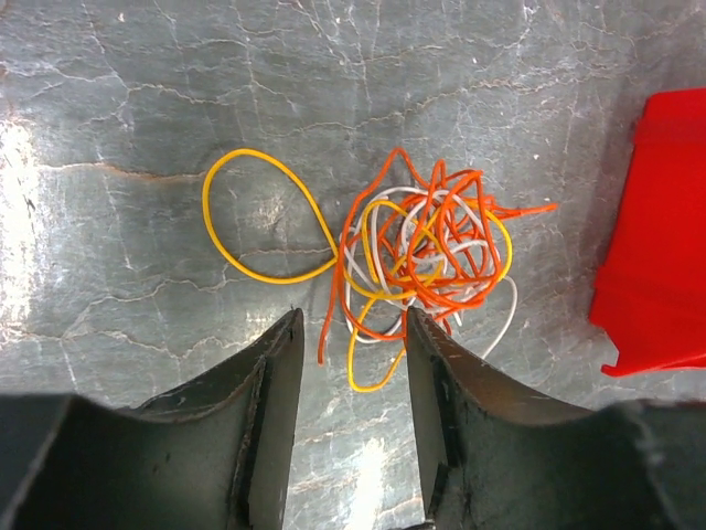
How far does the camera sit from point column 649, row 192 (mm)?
252
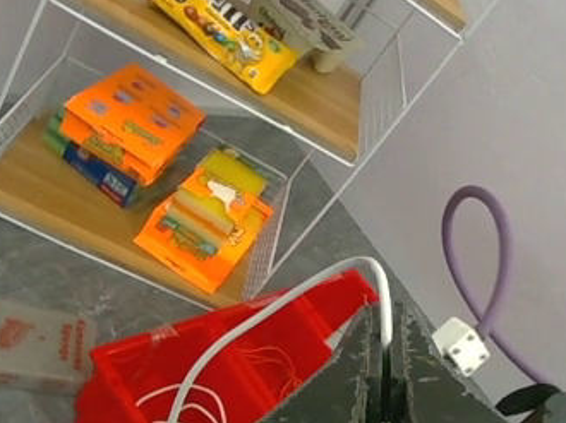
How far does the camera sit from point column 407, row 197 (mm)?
1030
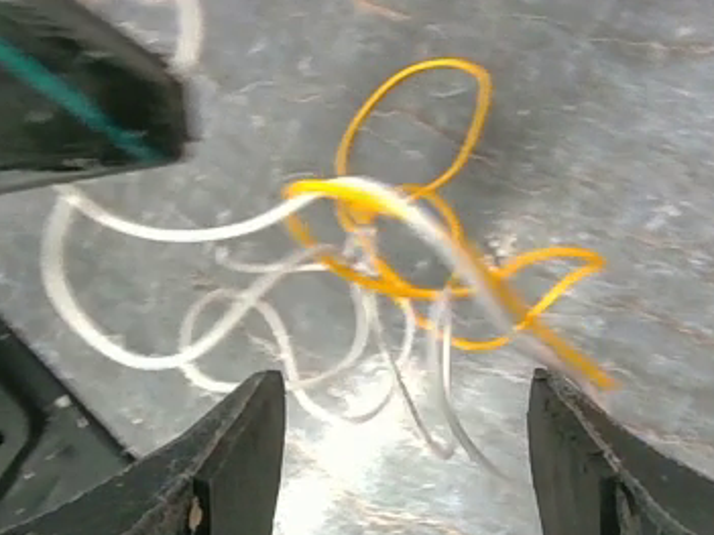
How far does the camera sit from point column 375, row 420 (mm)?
261
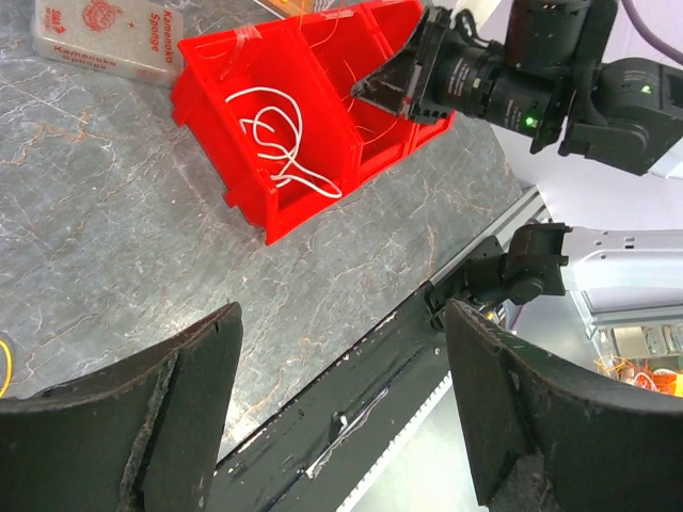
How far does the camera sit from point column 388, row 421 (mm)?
467
